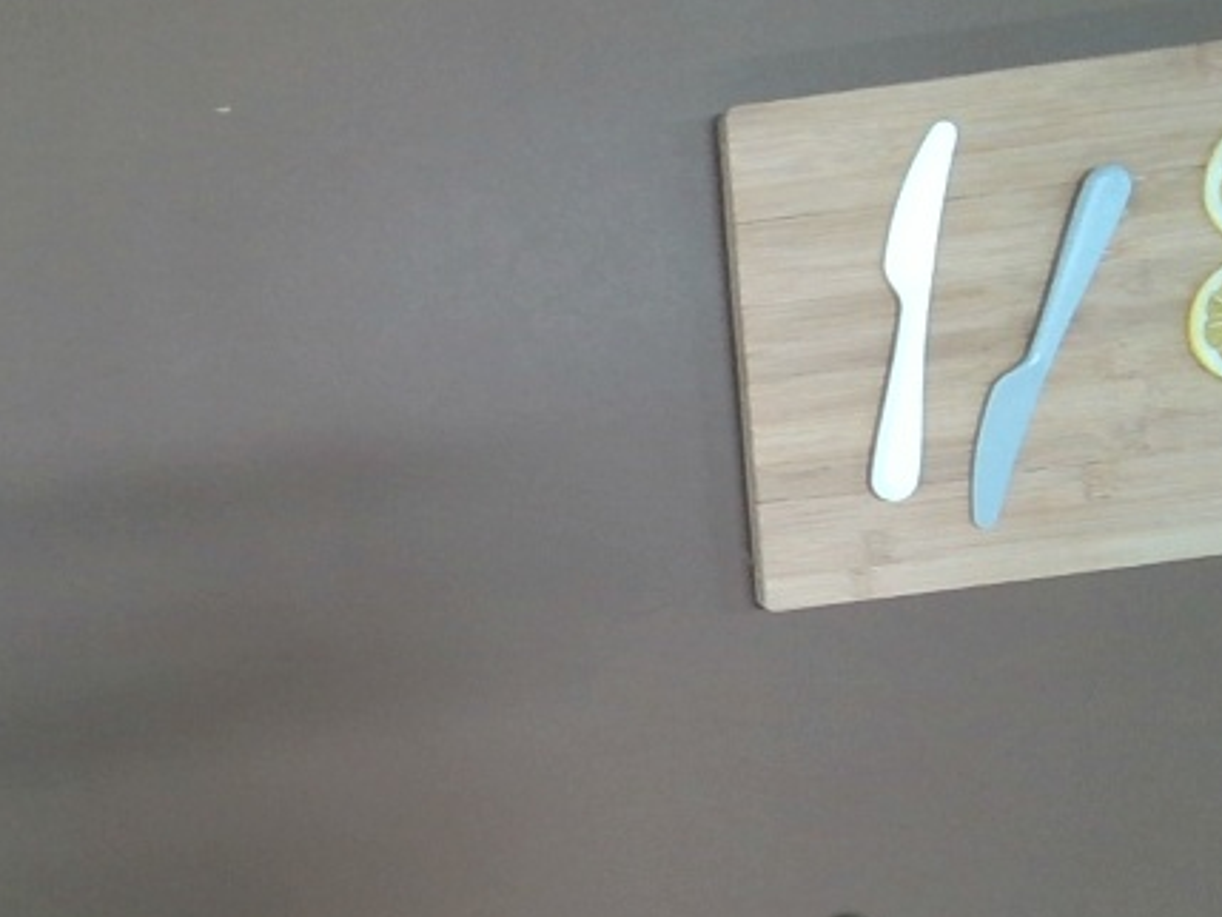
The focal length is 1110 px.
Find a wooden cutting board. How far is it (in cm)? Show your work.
Pixel: (1157, 459)
Endpoints: (1024, 70), (1089, 567)
Apparent size = √((1089 - 1024)² + (567 - 70)²) = 501 px
Actual size ≈ 23.7 cm
Distance from the camera = focal length × actual size / apparent size = 1110 × 23.7 / 501 = 52.5 cm
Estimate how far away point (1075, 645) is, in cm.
55.7
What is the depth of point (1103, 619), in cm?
55.5
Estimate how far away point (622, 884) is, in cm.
58.1
